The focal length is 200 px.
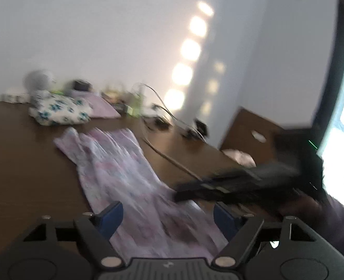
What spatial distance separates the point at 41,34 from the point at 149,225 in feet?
2.45

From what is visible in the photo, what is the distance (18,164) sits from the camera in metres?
0.27

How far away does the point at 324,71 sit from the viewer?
3.124ft

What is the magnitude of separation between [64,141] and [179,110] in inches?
32.70

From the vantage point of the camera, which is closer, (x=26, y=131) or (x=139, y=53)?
(x=26, y=131)

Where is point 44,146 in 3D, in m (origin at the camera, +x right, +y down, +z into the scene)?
(-0.276, 0.007, 0.357)

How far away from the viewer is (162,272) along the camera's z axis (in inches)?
1.98

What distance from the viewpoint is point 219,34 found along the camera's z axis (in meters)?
1.05

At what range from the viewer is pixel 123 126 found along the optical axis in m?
0.63

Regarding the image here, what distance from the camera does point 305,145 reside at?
0.19 m

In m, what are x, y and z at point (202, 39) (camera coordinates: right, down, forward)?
(0.176, -0.580, 1.005)

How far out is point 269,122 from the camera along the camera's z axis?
98.9 cm

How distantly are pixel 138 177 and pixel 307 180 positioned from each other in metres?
0.27

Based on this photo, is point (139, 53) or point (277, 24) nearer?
point (139, 53)

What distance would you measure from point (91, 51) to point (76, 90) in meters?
0.17

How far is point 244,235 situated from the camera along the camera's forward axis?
0.237 ft
